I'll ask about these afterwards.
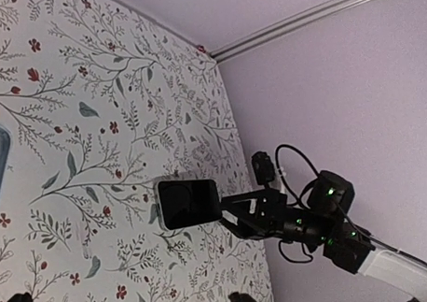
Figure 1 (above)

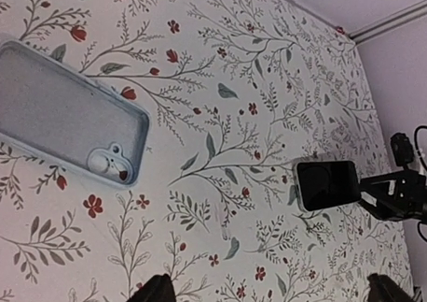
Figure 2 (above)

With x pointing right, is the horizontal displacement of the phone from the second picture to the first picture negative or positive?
Negative

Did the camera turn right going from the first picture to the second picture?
No

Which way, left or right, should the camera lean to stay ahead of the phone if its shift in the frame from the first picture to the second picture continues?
Right

